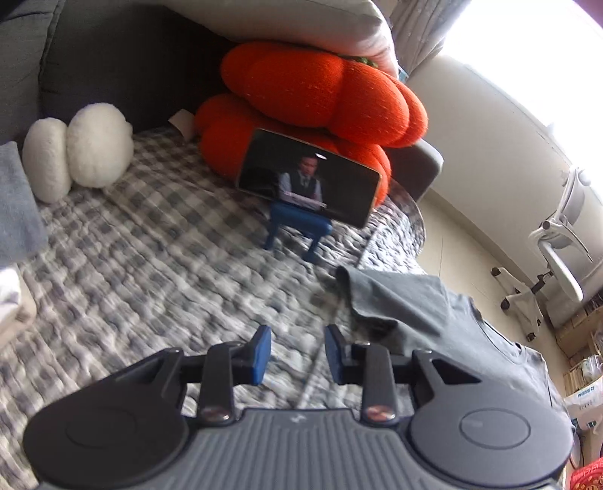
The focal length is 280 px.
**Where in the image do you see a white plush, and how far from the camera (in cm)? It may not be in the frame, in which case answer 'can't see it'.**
<75, 151>, 21.7 cm

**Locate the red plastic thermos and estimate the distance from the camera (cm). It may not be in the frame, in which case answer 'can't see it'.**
can't see it

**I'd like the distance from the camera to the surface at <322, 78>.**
Depth: 28.9 cm.

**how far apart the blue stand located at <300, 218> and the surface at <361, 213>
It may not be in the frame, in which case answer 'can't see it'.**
They're about 7.5 cm apart.

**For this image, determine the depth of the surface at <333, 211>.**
That's 31.4 cm.

